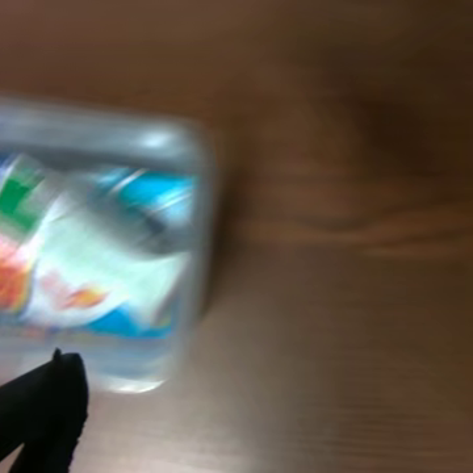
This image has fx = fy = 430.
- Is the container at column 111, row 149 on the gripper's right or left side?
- left
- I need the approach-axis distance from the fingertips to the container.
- approx. 234 mm
